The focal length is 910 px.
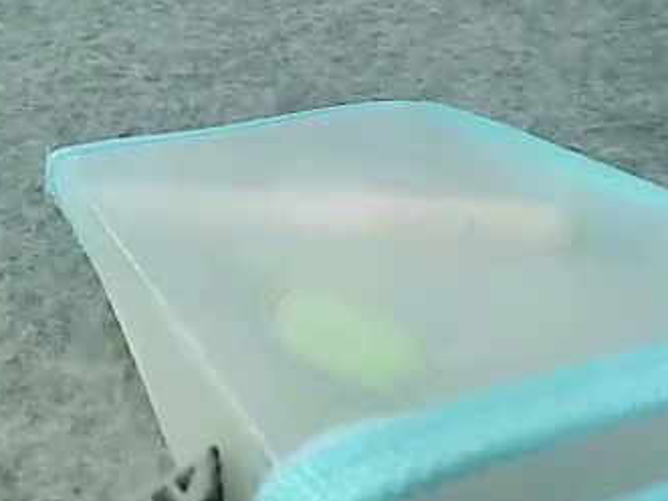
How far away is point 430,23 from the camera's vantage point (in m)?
0.321

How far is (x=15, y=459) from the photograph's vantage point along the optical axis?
20.2 centimetres

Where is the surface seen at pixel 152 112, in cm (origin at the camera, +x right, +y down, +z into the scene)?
(-5.7, -4.3, 29.2)

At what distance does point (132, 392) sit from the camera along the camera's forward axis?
0.214 m

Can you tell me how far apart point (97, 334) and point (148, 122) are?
0.090m

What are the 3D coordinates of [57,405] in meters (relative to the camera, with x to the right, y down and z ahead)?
(-0.065, 0.036, 0.212)

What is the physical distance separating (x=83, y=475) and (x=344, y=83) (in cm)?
15.8

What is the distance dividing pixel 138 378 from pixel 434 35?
0.165 m

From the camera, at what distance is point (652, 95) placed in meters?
0.280

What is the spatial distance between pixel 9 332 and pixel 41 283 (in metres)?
0.017

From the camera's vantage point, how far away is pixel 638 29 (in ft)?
1.017

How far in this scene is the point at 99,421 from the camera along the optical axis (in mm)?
209

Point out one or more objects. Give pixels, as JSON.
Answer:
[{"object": "pouch", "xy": [449, 283]}]

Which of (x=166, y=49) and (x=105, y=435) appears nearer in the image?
(x=105, y=435)

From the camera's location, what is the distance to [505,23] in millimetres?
315

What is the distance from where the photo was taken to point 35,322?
229 millimetres
